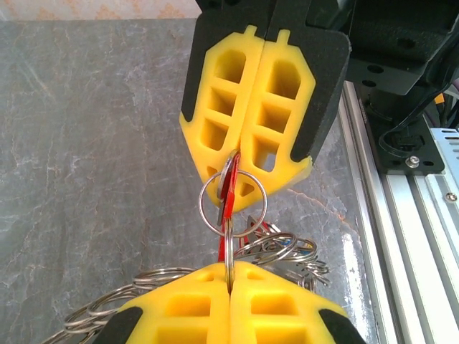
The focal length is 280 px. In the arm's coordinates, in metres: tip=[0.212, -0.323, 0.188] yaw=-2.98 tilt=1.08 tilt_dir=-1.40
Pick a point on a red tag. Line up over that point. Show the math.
Red tag: at (228, 197)
Going straight down, the gripper lands at: (229, 277)
Gap right in the image ≈ 0.000 m
Gap up in the image ≈ 0.023 m
Image right, in the arm's axes = (cos(yaw), sin(yaw)) = (cos(-2.98), sin(-2.98)) = (-0.987, -0.161)
Image up, in the arm's axes = (-sin(yaw), cos(yaw)) = (0.161, -0.987)
Move = gap right * image right + gap up * image up = 0.000 * (-0.987, -0.161) + 0.023 * (0.161, -0.987) = (0.004, -0.023) m
New position = tip + move = (0.212, -0.323) + (0.004, -0.023) = (0.216, -0.346) m
Distance to move = sqrt(0.004^2 + (-0.023)^2) = 0.023 m
Already lined up (within 0.02 m)? 0.023 >= 0.02, so no
